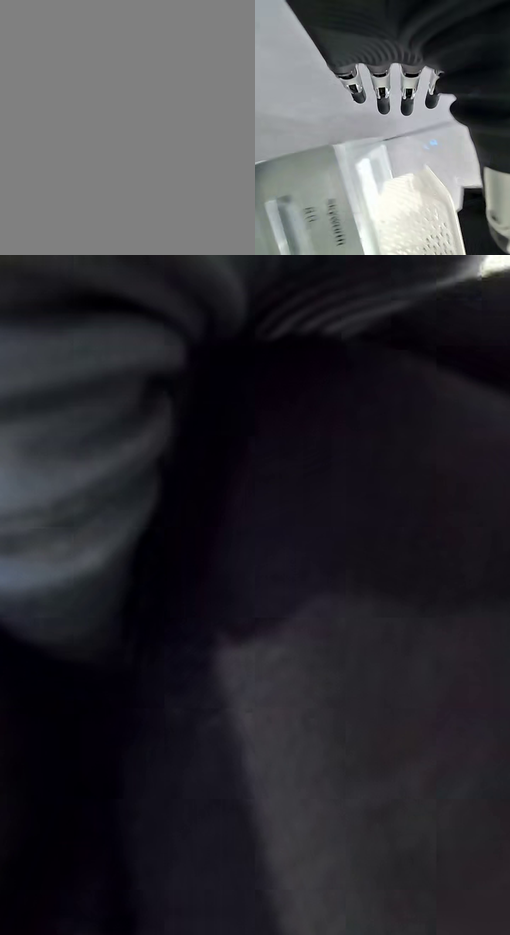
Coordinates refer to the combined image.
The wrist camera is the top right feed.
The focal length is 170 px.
Find the depth of point (438, 70). Give it in centimeters.
Point (438, 70) sits about 6.6 cm away.
Find the depth of point (446, 53). Give it in centimeters.
Point (446, 53) sits about 5.5 cm away.
Find the depth of point (361, 59). Give it in centimeters.
Point (361, 59) sits about 8.5 cm away.
Find the depth of point (472, 112). Give it in centimeters.
Point (472, 112) sits about 6.0 cm away.
Find the depth of point (319, 33). Give it in centimeters.
Point (319, 33) sits about 7.4 cm away.
Find the depth of point (382, 106). Give it in centimeters.
Point (382, 106) sits about 22.2 cm away.
Checking: how far is point (472, 112) from point (446, 53)? Give it in centimeters.
Estimated: 2.3 cm.
what is distance of point (413, 245) to the camera
Give it in centimeters.
It's 27.0 cm away.
